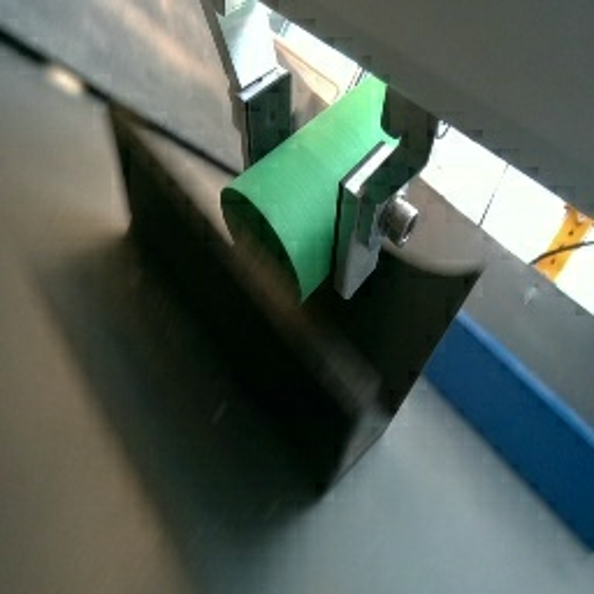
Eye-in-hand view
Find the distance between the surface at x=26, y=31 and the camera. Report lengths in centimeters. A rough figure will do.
24

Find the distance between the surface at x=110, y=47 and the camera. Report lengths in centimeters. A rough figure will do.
30

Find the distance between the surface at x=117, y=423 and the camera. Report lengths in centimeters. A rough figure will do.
9

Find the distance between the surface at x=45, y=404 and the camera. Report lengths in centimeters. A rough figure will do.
8

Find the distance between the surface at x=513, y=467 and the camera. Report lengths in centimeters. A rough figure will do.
29

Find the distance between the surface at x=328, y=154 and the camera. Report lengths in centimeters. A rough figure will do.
13

